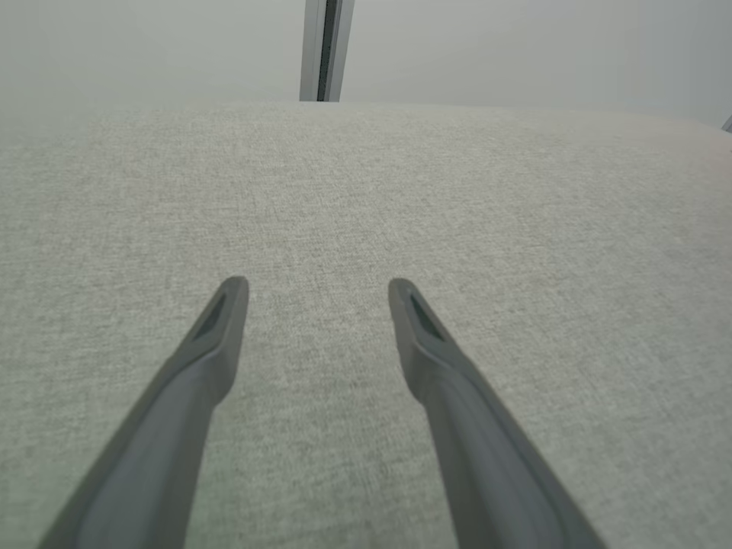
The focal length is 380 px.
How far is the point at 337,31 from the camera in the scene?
21.85 inches

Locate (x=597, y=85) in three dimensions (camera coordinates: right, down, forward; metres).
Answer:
(0.449, -0.368, 0.742)

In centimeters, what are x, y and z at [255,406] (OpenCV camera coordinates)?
(-3.2, 3.9, 10.9)

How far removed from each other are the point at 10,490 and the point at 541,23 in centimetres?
81.9

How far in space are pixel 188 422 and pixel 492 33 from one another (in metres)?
0.740

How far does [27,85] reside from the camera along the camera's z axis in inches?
17.12

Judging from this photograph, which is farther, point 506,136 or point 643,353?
point 506,136

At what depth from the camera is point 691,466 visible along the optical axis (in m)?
0.123

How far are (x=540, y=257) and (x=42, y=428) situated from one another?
0.196 meters

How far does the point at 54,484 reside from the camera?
0.280 ft

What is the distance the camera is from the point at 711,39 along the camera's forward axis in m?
0.730

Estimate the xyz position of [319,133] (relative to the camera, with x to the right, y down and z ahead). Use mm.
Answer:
(-31, -93, 242)

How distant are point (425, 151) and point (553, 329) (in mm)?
137

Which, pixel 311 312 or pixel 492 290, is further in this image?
pixel 492 290

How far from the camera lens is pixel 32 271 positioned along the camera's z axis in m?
0.127

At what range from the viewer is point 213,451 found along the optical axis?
0.321 feet

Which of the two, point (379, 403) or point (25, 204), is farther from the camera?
point (25, 204)

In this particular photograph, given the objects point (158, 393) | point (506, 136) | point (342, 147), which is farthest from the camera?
point (506, 136)

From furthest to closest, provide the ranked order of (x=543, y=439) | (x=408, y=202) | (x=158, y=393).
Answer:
(x=408, y=202) → (x=543, y=439) → (x=158, y=393)

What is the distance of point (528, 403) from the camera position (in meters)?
0.126

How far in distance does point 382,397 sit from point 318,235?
79 millimetres

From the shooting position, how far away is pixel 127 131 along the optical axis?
218 mm

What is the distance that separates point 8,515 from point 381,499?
91 mm
